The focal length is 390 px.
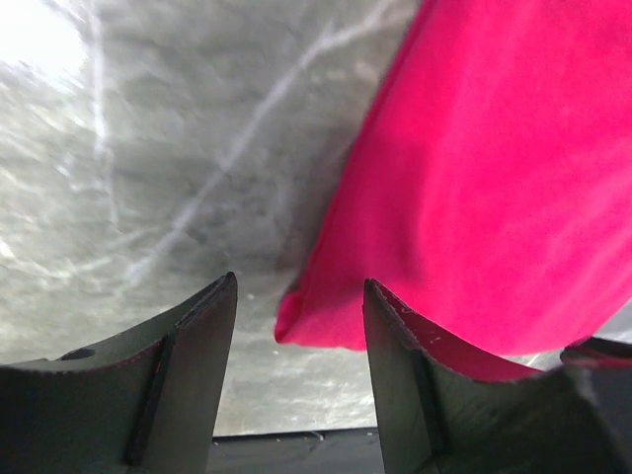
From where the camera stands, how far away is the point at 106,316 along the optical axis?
15.0 cm

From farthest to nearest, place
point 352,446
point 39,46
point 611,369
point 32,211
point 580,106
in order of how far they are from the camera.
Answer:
point 352,446 > point 580,106 > point 32,211 > point 39,46 > point 611,369

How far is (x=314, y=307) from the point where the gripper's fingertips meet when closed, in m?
0.022

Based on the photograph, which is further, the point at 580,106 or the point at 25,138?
the point at 580,106

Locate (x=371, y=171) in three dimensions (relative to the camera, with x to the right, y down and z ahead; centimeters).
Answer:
(2.0, -2.4, 13.7)

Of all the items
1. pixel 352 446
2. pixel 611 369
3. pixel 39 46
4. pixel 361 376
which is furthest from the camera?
pixel 352 446

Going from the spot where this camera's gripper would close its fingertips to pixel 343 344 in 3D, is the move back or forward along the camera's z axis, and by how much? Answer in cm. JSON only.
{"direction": "forward", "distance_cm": 3.8}

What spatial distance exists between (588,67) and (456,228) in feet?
0.236

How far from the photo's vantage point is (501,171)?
15.2 centimetres

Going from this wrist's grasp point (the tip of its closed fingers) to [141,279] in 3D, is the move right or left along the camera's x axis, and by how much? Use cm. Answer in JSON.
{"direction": "left", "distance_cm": 5.9}

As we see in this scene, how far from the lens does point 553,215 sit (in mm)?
173

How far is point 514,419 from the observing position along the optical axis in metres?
0.044

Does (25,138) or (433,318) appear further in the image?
(433,318)

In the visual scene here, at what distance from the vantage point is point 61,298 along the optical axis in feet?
0.458

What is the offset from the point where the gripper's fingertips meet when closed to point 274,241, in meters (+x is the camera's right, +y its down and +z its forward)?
(-0.010, -0.017, 0.000)

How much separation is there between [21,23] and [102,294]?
9.0 centimetres

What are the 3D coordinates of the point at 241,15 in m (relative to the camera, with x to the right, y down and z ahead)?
(-0.019, -0.059, 0.100)

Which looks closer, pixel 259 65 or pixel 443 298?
pixel 259 65

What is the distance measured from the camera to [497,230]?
170 mm

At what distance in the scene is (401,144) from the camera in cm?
13.2

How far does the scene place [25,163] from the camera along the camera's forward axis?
0.108 metres

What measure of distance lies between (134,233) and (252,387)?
115mm

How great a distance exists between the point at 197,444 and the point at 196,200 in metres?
0.074

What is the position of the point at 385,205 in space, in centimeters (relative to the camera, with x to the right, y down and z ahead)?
(2.7, -1.3, 14.6)

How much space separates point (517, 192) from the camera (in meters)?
0.160

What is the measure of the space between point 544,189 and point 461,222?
3.9 centimetres

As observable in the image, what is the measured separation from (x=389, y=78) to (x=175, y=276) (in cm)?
10.4
